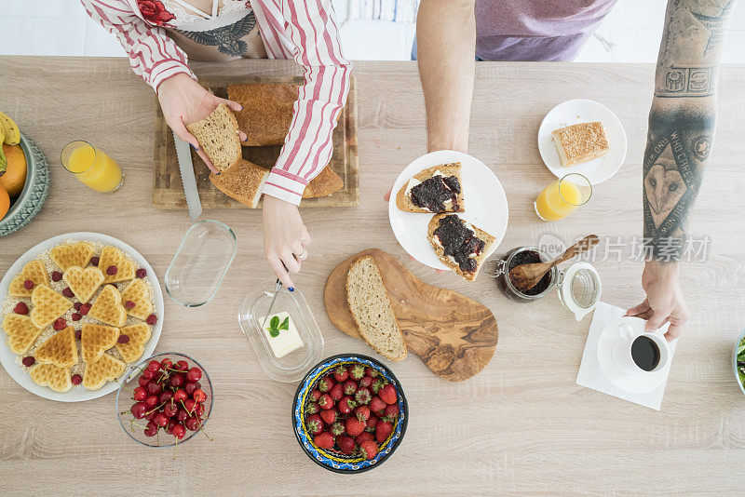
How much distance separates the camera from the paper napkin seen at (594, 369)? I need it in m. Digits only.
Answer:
0.986
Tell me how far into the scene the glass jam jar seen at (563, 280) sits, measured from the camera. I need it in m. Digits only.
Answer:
0.988
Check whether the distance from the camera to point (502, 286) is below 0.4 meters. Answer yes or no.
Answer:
No
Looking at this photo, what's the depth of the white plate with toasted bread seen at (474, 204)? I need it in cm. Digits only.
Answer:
94.0
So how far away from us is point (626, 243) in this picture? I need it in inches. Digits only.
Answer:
41.1
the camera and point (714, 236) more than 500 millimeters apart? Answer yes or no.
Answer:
Yes
